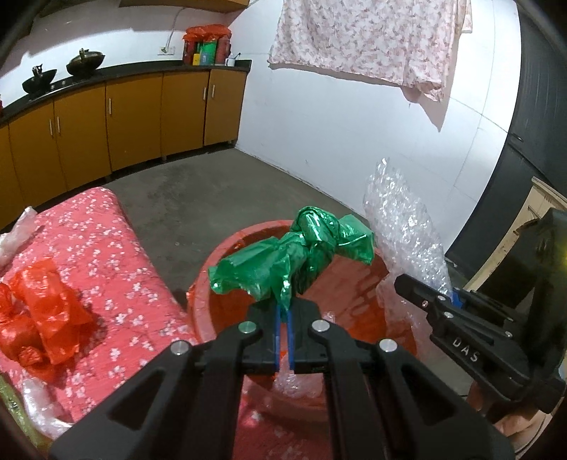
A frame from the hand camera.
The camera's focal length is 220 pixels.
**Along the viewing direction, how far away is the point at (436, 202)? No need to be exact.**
990 millimetres

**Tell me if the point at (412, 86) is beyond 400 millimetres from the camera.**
yes

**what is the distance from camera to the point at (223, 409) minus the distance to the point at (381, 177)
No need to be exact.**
-122 millimetres

